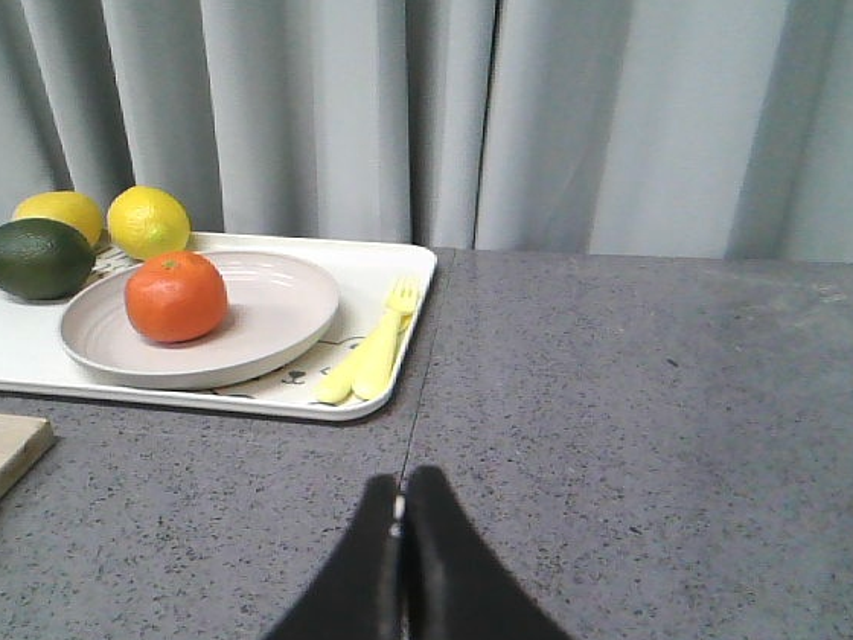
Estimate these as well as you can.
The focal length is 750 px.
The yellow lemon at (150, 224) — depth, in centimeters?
about 64.0 centimeters

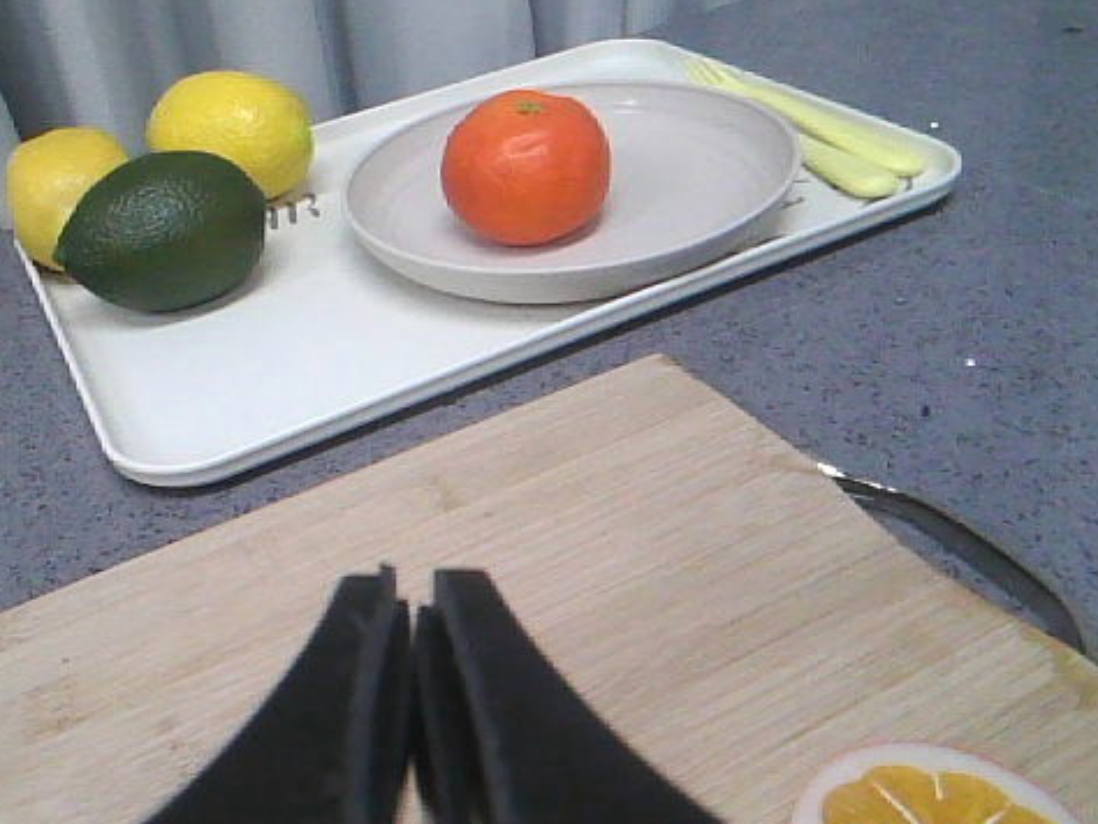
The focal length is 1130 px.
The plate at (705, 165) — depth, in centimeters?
about 53.2 centimeters

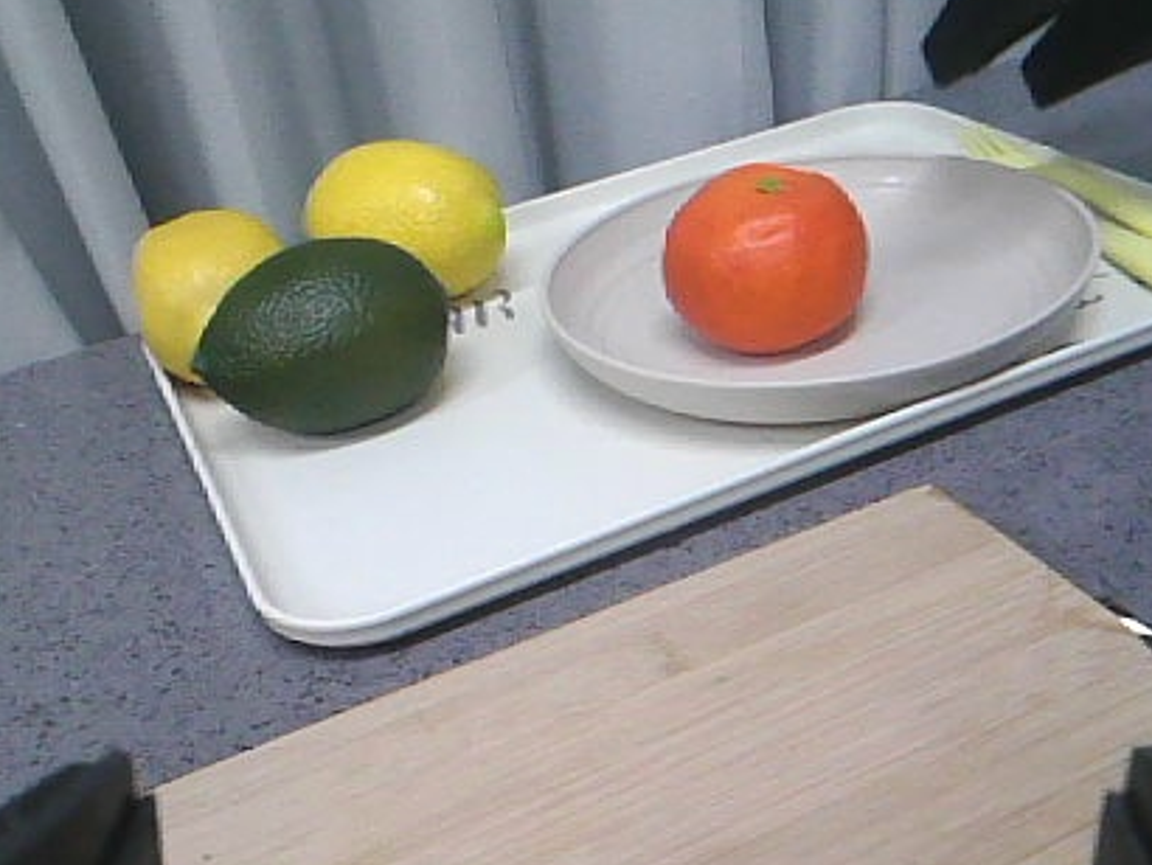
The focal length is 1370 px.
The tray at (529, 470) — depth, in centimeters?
about 44.8 centimeters

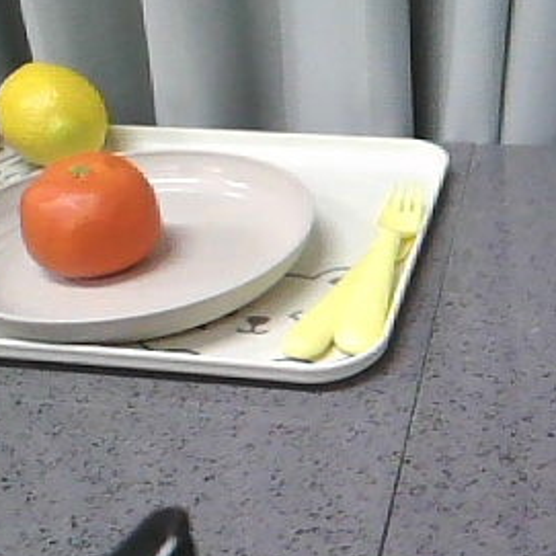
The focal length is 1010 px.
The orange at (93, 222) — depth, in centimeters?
about 50.4 centimeters

